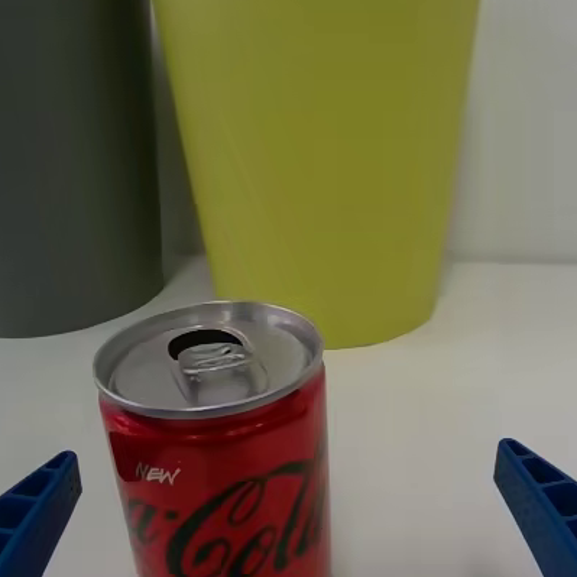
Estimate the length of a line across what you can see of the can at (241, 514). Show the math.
Real span: about 4.8 cm
Edge pixels: (128, 536), (329, 497)
Span in the image = sqrt((329 - 128)^2 + (536 - 497)^2) = 205 px
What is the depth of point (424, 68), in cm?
28.5
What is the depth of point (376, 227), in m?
0.32
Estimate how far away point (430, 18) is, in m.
0.27
